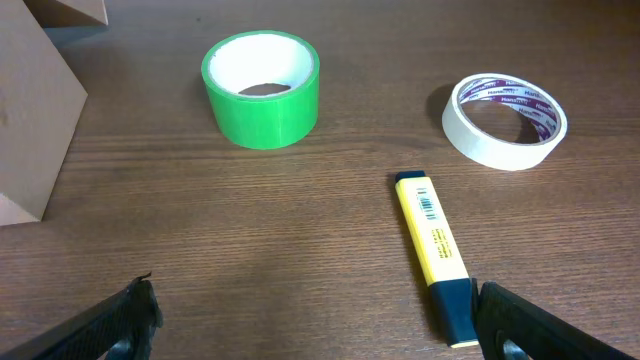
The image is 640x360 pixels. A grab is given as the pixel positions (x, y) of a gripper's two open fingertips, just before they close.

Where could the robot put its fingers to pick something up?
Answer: [[187, 85], [253, 90]]

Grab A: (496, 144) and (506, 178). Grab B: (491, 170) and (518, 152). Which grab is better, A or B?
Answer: A

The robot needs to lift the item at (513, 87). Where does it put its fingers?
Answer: [[437, 98], [468, 113]]

